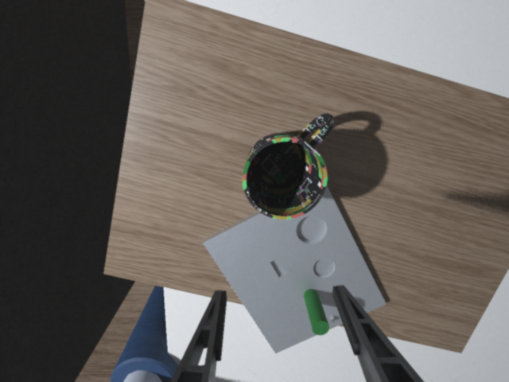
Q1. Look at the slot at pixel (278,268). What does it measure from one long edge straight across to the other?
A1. 1.0 centimetres

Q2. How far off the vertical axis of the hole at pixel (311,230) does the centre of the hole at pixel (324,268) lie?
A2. 5.4 centimetres

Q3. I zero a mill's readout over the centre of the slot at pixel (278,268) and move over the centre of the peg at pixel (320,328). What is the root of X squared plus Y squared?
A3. 5.7 centimetres

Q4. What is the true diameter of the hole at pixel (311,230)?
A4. 3.6 centimetres

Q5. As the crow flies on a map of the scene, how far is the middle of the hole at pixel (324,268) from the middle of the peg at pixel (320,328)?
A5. 4.1 centimetres

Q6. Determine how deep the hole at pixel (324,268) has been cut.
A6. 0.5 centimetres

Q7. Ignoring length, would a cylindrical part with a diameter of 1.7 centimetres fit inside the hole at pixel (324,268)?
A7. yep

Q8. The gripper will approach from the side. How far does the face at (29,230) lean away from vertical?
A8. 0 degrees

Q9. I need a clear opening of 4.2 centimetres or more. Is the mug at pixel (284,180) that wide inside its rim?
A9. yep

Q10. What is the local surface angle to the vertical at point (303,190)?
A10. 4 degrees

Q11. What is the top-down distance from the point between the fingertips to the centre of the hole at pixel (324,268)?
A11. 13.7 centimetres

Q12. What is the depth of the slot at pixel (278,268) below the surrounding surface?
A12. 0.6 centimetres

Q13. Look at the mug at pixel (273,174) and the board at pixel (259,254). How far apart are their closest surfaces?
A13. 1.3 centimetres

